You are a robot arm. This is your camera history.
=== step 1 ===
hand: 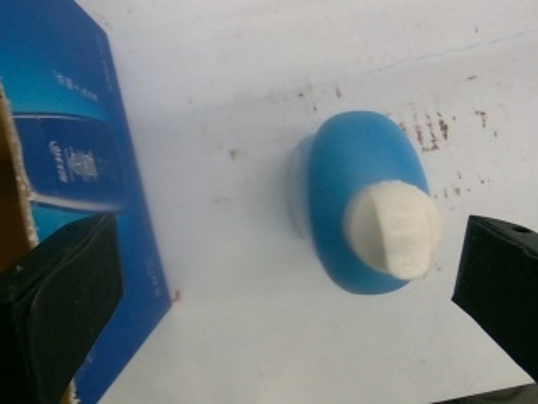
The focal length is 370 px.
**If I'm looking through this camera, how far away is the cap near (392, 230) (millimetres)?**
124 mm.

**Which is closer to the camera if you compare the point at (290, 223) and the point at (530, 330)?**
The point at (530, 330).

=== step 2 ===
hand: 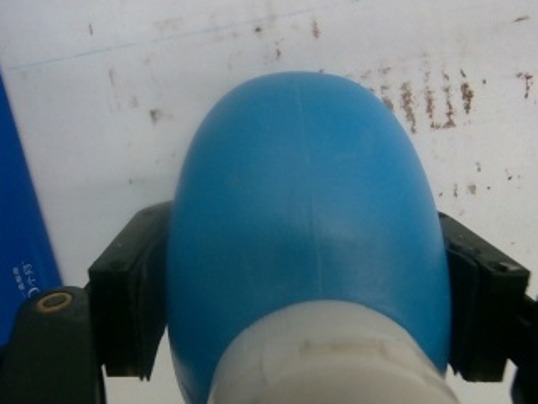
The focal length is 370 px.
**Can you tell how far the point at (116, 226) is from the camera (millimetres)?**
226 mm.

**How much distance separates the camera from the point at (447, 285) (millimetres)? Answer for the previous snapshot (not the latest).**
329 mm.

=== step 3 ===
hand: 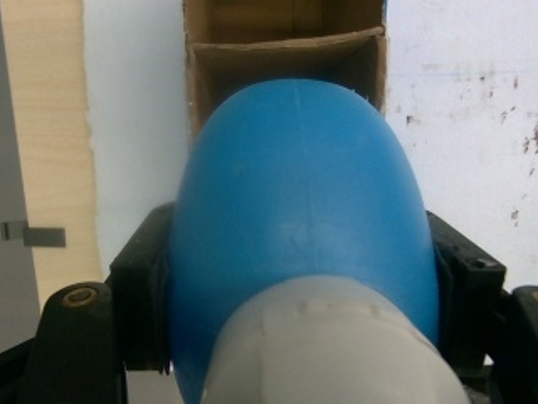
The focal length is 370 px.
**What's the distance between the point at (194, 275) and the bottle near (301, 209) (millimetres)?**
26 mm.

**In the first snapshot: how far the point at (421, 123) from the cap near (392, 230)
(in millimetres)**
226 mm.

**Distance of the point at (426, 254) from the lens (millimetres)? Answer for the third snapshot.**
82 mm.

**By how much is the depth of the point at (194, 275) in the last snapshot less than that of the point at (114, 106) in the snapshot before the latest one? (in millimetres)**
136 mm.

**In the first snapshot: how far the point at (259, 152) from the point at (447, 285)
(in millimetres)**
203 mm.

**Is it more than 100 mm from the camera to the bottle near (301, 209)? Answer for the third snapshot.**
No.

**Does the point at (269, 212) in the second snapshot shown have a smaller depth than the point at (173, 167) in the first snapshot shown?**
Yes.

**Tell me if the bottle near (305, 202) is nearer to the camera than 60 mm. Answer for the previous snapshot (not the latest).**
No.

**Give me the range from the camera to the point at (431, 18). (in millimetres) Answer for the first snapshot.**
312 mm.

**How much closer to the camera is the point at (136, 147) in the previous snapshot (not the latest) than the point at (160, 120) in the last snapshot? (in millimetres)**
131 mm.

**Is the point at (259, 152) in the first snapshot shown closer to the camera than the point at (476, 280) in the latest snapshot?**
No.

